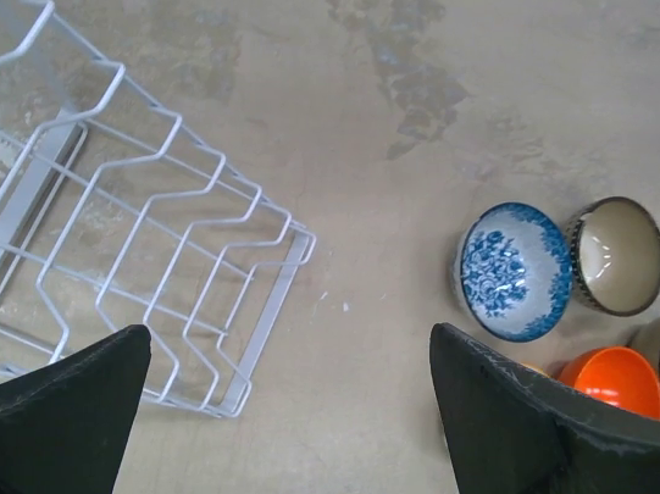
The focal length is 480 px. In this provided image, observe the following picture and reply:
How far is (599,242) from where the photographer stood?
49.3 cm

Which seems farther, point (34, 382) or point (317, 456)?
point (317, 456)

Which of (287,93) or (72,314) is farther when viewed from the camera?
(287,93)

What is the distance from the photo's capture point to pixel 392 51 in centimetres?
44.9

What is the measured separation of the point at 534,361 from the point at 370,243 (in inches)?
8.28

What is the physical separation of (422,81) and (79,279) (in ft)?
1.140

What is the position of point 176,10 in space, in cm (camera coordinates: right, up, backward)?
(-12.5, 19.2, -38.2)

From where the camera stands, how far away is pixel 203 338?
1.198ft

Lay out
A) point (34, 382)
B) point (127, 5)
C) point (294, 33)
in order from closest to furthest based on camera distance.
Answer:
point (34, 382)
point (127, 5)
point (294, 33)

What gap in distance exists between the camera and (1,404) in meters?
0.083

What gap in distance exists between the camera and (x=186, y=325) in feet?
1.185

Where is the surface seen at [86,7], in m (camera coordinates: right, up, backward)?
(-0.187, 0.183, -0.357)

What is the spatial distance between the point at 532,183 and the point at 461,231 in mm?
102

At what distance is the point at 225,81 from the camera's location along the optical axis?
1.282ft

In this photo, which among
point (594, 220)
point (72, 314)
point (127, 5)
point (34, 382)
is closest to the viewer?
point (34, 382)

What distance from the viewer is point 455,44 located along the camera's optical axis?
0.476 meters

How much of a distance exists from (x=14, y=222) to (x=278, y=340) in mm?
212

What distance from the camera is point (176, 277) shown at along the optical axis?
14.28 inches

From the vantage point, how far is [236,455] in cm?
36.5

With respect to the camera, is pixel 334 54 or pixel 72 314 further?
pixel 334 54

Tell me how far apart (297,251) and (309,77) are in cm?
15.4

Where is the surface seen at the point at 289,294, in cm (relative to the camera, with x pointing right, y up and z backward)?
(-3.4, -3.9, -39.2)

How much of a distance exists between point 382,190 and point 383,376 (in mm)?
165
